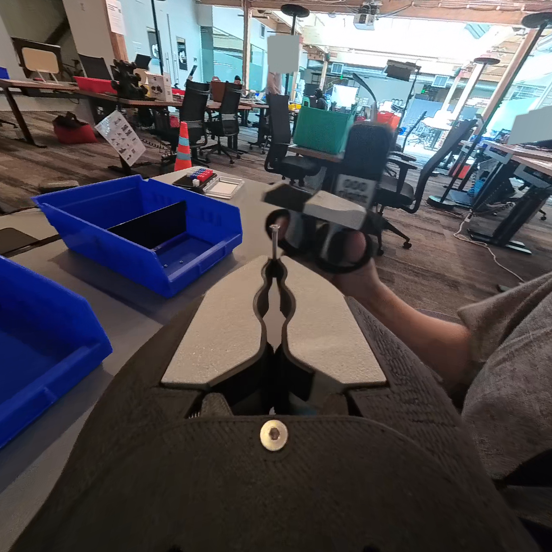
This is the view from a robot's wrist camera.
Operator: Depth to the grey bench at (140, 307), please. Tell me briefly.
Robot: 14.5 inches from the camera.
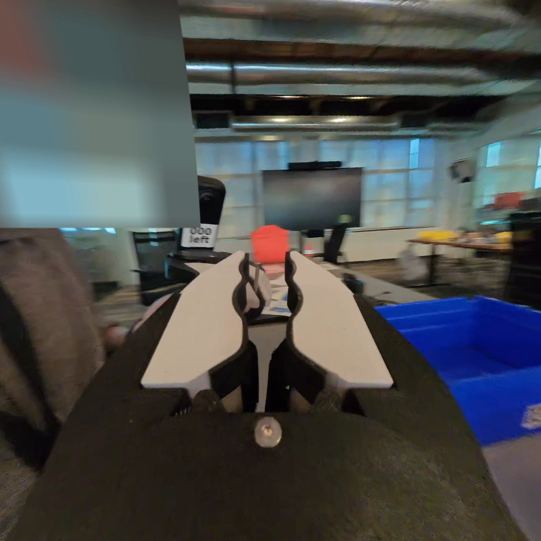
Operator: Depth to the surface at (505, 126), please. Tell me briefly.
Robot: 179.0 inches from the camera.
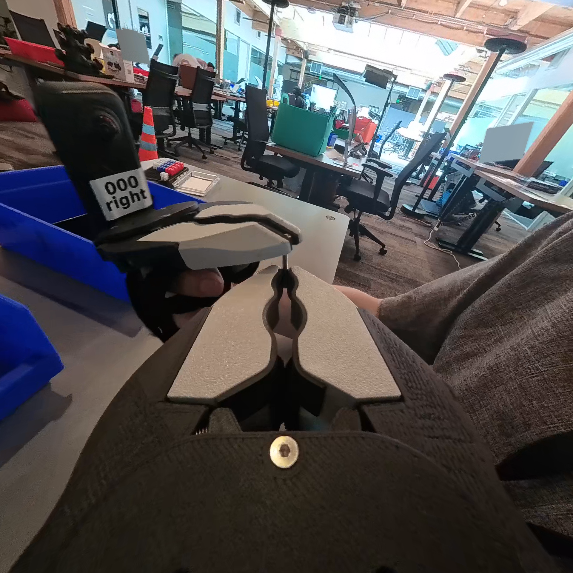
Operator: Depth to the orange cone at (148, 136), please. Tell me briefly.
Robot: 74.2 inches from the camera.
